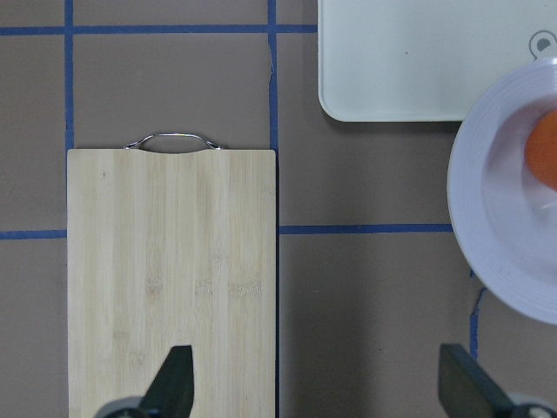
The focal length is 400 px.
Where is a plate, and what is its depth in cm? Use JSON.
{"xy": [501, 209], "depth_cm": 41.2}
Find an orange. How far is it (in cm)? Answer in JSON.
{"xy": [540, 151], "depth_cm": 37.8}
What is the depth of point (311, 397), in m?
0.48
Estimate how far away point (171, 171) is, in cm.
46.7
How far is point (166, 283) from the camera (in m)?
0.47
